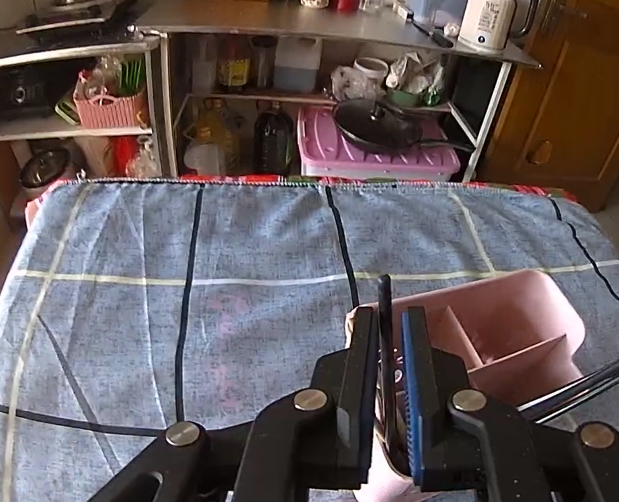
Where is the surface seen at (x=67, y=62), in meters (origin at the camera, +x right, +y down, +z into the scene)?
(-0.802, -0.552, 1.049)

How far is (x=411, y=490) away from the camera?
23.2cm

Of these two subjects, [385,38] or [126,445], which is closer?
[126,445]

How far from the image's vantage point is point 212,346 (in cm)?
35.2

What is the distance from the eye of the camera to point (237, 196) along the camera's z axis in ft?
1.614

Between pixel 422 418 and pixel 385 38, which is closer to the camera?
pixel 422 418

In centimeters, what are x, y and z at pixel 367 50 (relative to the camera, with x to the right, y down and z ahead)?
(19.8, -75.8, 143.3)

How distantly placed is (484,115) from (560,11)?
45.8cm

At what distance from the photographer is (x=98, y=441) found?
0.277 m

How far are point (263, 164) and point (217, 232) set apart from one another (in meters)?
1.206

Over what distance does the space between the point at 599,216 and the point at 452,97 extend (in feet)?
3.383

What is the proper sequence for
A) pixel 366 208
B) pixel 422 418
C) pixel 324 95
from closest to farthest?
pixel 422 418
pixel 366 208
pixel 324 95

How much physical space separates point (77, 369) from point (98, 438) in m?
0.067

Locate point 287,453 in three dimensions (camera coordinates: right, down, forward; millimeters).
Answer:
(-5, 37, 69)

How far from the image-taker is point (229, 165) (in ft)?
4.952

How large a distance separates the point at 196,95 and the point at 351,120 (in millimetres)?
565

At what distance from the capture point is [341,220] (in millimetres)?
476

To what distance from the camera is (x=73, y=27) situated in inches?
34.80

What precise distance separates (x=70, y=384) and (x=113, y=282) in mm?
118

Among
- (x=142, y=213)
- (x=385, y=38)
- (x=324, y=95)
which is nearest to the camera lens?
(x=142, y=213)

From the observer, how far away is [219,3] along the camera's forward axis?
1131 millimetres

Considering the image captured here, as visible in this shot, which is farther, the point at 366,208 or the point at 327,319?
the point at 366,208

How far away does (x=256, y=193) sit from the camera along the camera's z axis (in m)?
0.500
